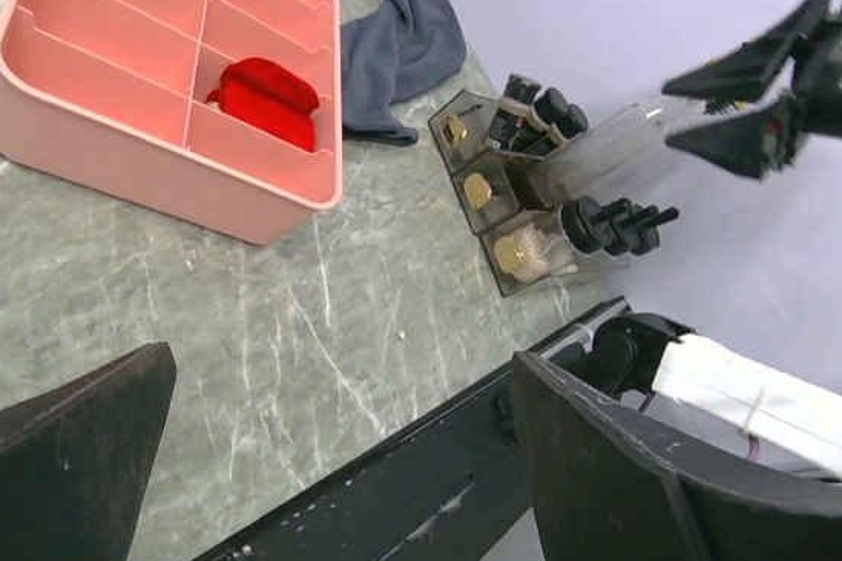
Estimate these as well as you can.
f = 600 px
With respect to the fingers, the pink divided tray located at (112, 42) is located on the left.
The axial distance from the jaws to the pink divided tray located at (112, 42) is 33.9 cm.
